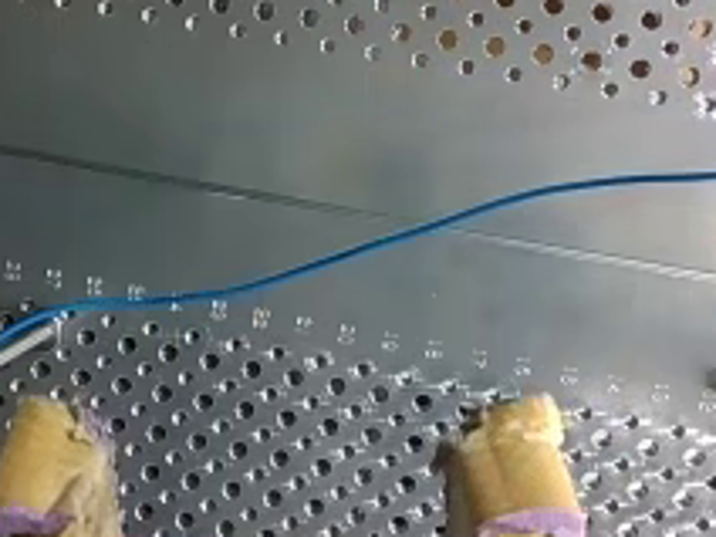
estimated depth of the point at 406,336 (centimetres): 46
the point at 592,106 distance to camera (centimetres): 44
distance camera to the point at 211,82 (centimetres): 45
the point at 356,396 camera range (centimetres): 47
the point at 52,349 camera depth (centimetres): 47
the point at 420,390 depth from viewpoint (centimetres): 46
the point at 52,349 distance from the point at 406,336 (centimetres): 17
